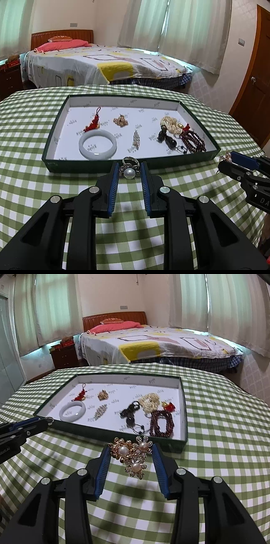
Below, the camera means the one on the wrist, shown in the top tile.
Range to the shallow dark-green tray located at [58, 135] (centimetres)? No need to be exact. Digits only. 22
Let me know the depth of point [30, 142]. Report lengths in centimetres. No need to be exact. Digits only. 19
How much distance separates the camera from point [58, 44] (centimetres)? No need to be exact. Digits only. 132
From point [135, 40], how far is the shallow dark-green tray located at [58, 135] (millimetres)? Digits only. 1990
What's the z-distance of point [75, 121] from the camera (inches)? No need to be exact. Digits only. 10
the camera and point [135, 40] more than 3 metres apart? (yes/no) no
